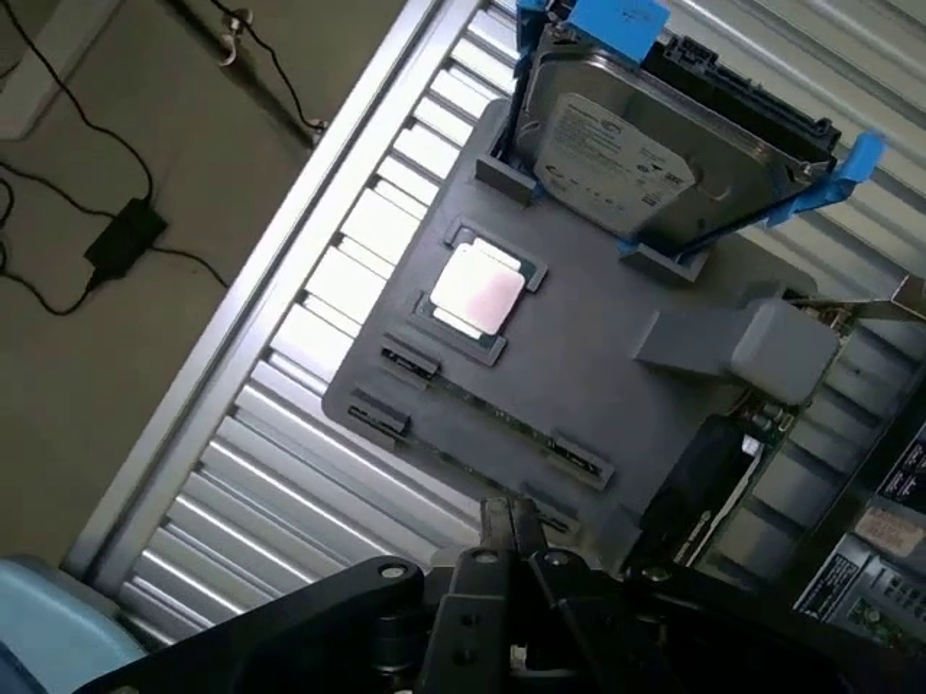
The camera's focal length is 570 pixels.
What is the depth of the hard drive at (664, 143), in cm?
20.2
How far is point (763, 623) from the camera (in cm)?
8.7
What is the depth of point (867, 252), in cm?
32.7
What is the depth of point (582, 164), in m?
0.250
